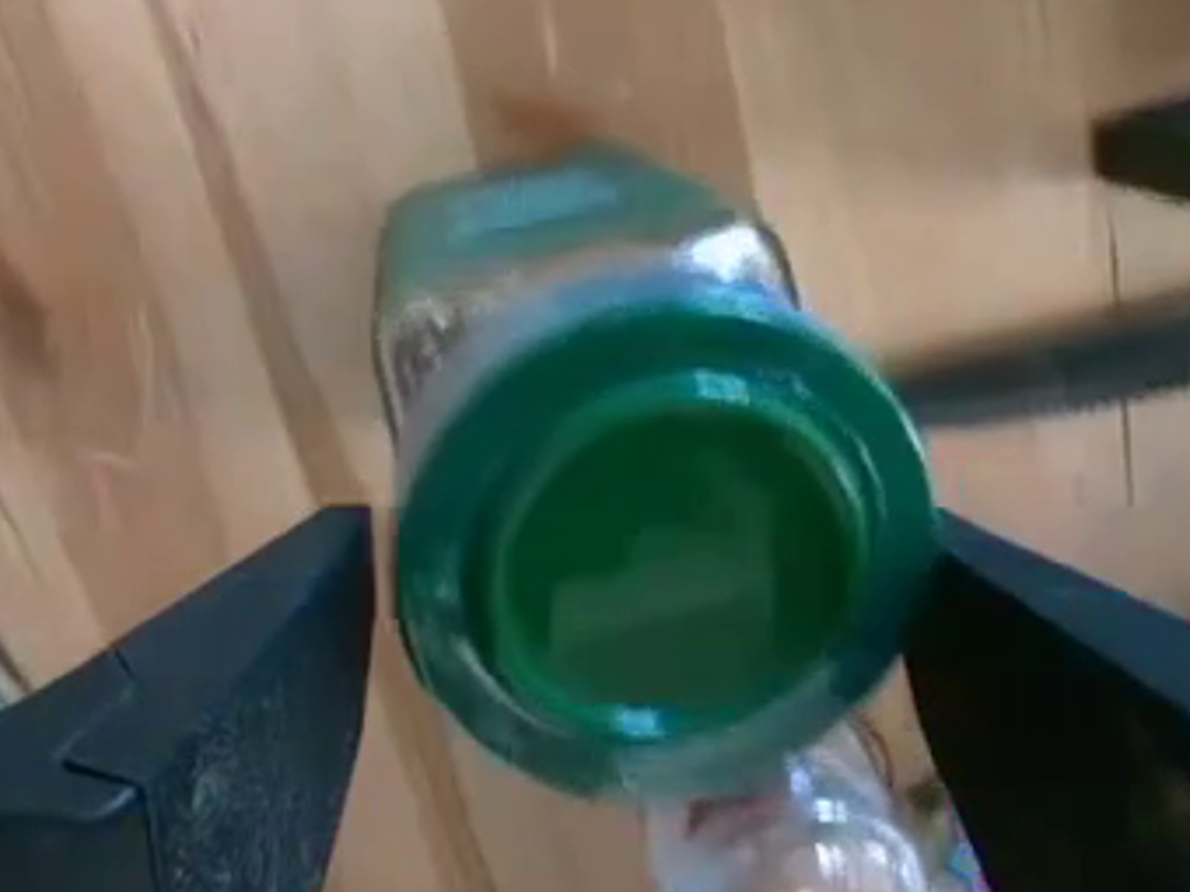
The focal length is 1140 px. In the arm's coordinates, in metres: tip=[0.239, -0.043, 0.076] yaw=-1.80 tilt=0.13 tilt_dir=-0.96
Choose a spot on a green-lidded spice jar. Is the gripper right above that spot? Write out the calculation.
Green-lidded spice jar: pixel (663, 533)
Where the gripper would land: (640, 552)
Offset right in the picture ≈ -0.002 m
Offset up in the picture ≈ 0.010 m
Picture right, in the arm's axes = (cos(yaw), sin(yaw)) = (cos(-1.80), sin(-1.80)) = (-0.227, -0.974)
Picture up, in the arm's axes = (-sin(yaw), cos(yaw)) = (0.974, -0.227)
Move = offset right × picture right + offset up × picture up = -0.002 × (-0.227, -0.974) + 0.010 × (0.974, -0.227) = (0.010, 0.000) m
New position = tip + move = (0.239, -0.043) + (0.010, 0.000) = (0.249, -0.043) m
Length of the move = √(0.010² + 0.000²) = 0.010 m
Lined up (within 0.02 m)? 0.010 < 0.02, so yes
